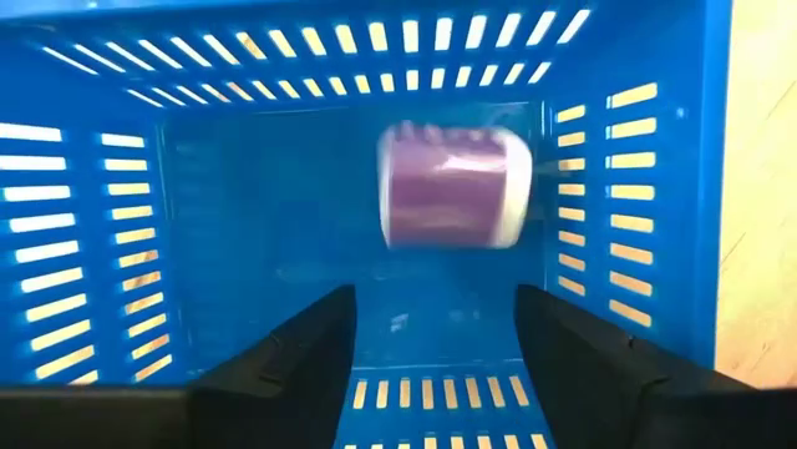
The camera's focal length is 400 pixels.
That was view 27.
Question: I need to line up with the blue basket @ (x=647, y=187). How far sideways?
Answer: Right: 43 mm

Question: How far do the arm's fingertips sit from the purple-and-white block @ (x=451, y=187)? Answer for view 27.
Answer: 31 mm

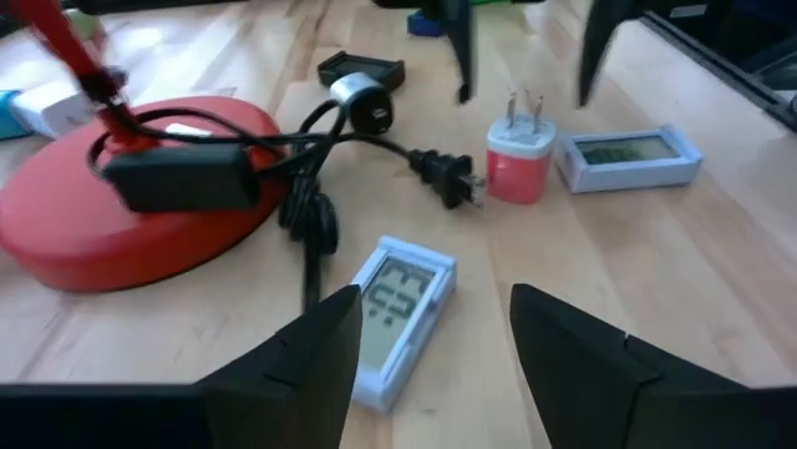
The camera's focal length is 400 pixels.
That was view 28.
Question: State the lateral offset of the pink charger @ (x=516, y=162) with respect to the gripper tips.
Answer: Right: 42 mm

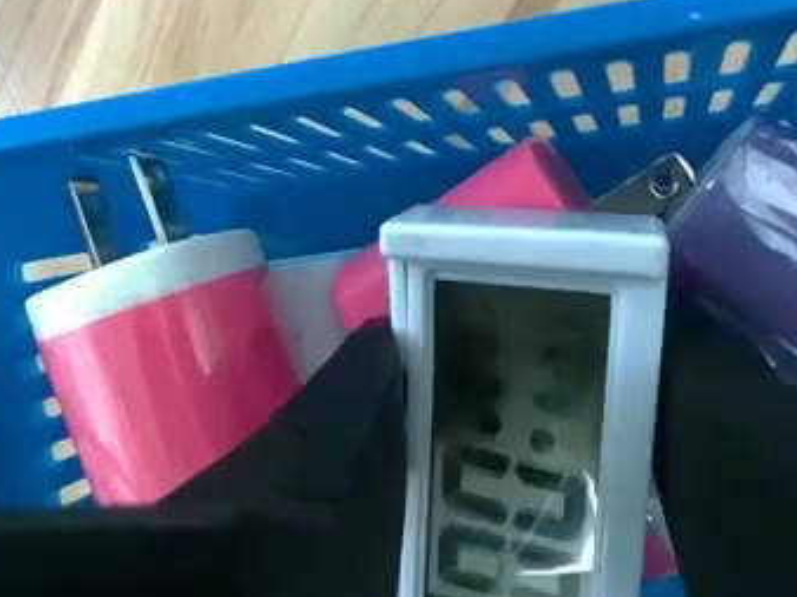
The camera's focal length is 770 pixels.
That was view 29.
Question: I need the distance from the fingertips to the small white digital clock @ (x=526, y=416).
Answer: 19 mm

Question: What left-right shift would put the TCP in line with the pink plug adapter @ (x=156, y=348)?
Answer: Left: 51 mm

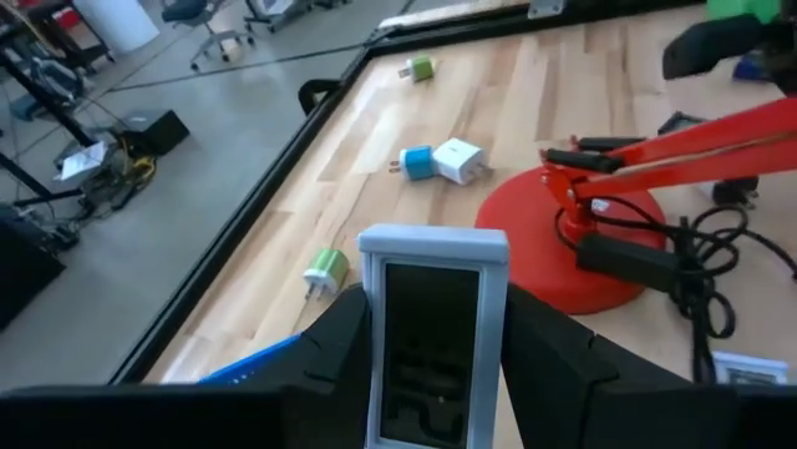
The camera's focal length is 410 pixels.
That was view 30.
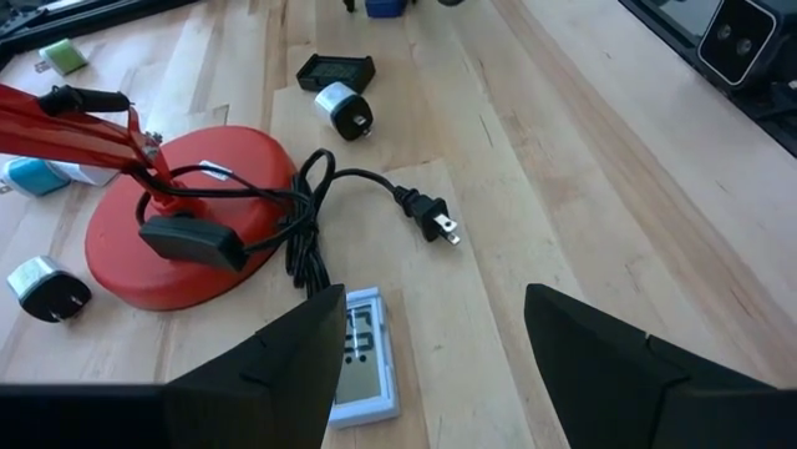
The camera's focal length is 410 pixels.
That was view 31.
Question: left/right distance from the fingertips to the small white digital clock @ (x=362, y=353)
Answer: Left: 29 mm

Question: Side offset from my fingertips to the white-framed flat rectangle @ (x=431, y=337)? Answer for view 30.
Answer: Left: 3 mm

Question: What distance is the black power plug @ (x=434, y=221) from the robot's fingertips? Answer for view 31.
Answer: 120 mm

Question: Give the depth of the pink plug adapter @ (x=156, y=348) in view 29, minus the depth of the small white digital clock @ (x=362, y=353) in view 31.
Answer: -92 mm

